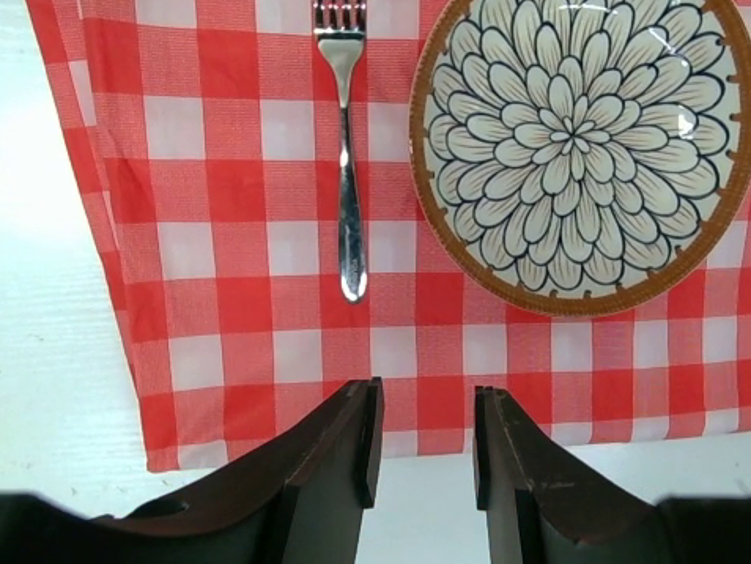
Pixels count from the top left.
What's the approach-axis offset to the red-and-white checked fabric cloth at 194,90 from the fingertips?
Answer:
Ignoring sideways offset, the red-and-white checked fabric cloth at 194,90 is ahead of the fingertips along the gripper's axis by 21.2 cm.
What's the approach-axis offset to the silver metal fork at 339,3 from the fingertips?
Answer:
Ignoring sideways offset, the silver metal fork at 339,3 is ahead of the fingertips along the gripper's axis by 25.0 cm.
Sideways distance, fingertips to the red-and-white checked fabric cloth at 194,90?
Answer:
The horizontal offset in the image from the tool tip to the red-and-white checked fabric cloth at 194,90 is 12.7 cm to the left.
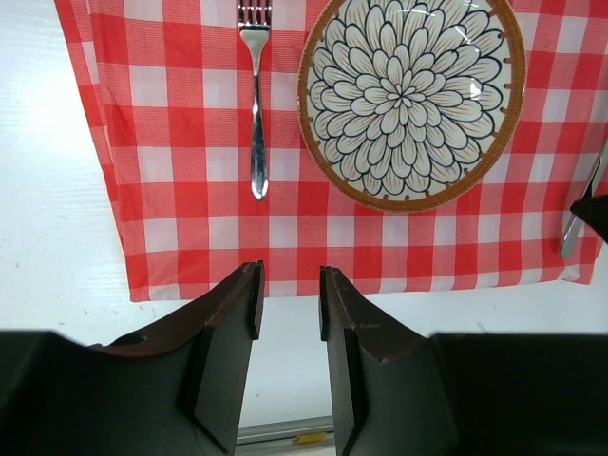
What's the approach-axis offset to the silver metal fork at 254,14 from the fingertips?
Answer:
Ignoring sideways offset, the silver metal fork at 254,14 is ahead of the fingertips along the gripper's axis by 24.3 cm.
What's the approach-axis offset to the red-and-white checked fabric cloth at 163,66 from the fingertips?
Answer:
Ignoring sideways offset, the red-and-white checked fabric cloth at 163,66 is ahead of the fingertips along the gripper's axis by 21.1 cm.
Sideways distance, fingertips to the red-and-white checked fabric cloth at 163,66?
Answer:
The horizontal offset in the image from the tool tip to the red-and-white checked fabric cloth at 163,66 is 10.9 cm to the left.
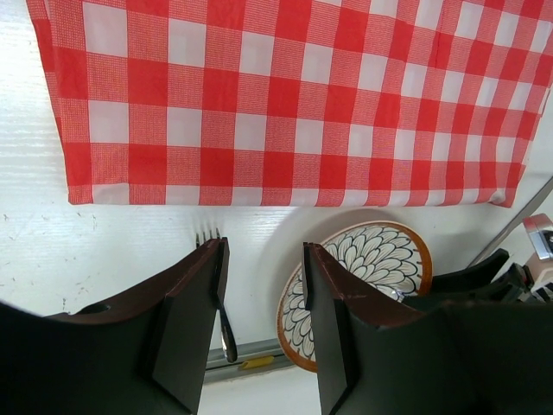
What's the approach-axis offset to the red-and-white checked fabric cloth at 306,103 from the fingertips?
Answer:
Ignoring sideways offset, the red-and-white checked fabric cloth at 306,103 is ahead of the fingertips along the gripper's axis by 19.1 cm.
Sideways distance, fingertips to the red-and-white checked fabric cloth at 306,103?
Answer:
The horizontal offset in the image from the tool tip to the red-and-white checked fabric cloth at 306,103 is 3.2 cm to the right.
